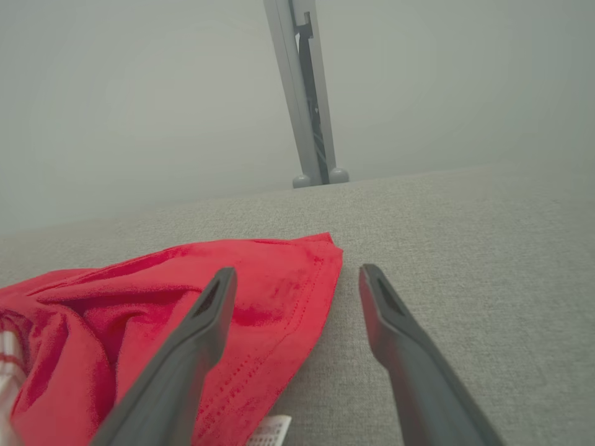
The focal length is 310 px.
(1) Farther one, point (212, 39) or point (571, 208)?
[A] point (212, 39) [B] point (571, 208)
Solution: [A] point (212, 39)
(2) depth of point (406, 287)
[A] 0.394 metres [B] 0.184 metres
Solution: [B] 0.184 metres
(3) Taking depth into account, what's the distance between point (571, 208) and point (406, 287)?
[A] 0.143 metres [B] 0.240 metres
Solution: [A] 0.143 metres
